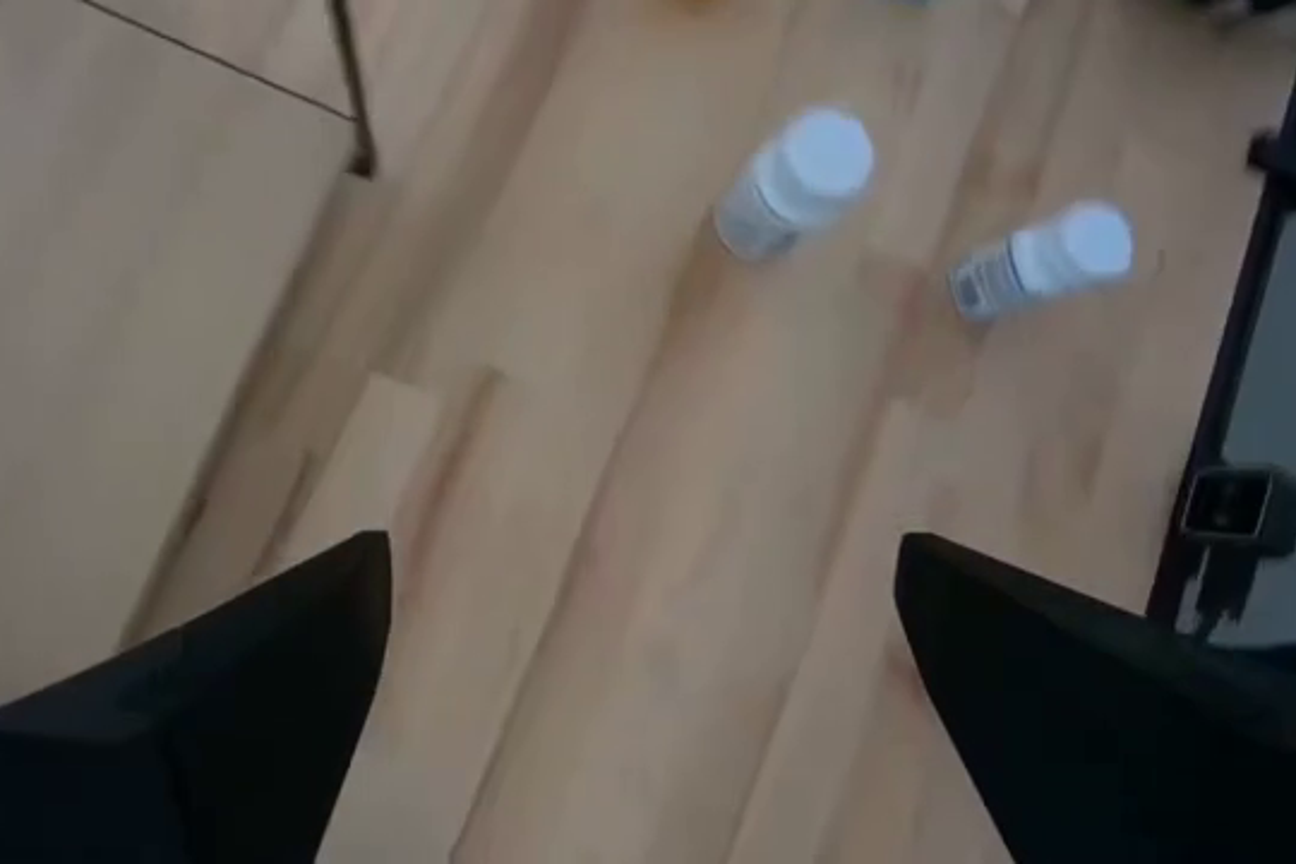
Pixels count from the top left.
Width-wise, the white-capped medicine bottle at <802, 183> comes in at 5.0 centimetres.
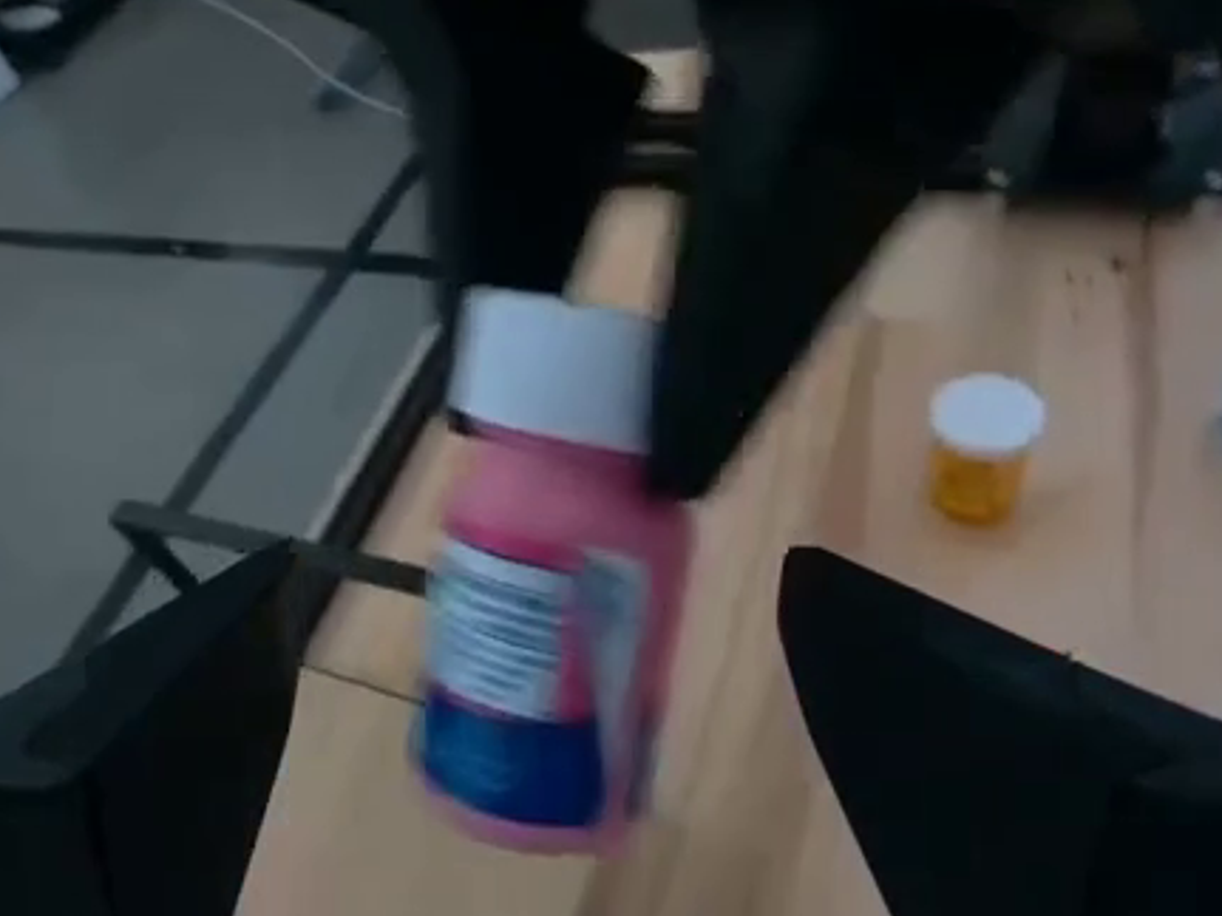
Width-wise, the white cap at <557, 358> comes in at 1.7 centimetres.
